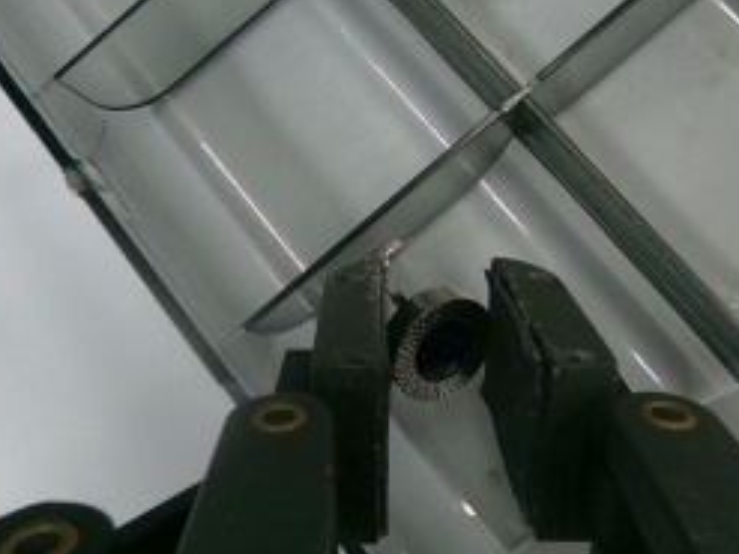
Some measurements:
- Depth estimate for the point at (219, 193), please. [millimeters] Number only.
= 137
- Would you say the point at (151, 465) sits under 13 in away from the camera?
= Yep
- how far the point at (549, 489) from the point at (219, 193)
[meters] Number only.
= 0.093
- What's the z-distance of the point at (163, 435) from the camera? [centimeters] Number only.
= 13.5
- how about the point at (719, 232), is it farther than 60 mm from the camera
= Yep
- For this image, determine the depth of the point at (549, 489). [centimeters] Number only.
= 7.0
